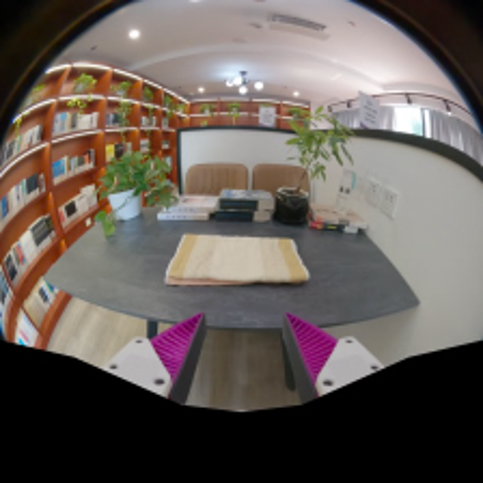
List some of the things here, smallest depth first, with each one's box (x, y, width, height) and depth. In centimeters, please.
1. folded beige towel: [166, 235, 142, 50], 46.2 cm
2. white wall socket: [380, 188, 19, 30], 50.1 cm
3. white paper sign: [358, 93, 22, 36], 55.3 cm
4. white wall socket: [367, 177, 15, 30], 59.2 cm
5. potted plant: [274, 106, 80, 118], 60.4 cm
6. potted plant: [95, 151, 82, 86], 61.3 cm
7. book: [220, 190, 54, 21], 67.6 cm
8. book: [213, 209, 61, 13], 69.7 cm
9. book: [166, 194, 52, 19], 73.1 cm
10. brown chair: [183, 164, 65, 32], 115.3 cm
11. brown chair: [252, 164, 58, 32], 120.9 cm
12. white paper sign: [259, 106, 17, 21], 146.5 cm
13. potted plant: [229, 101, 13, 24], 392.0 cm

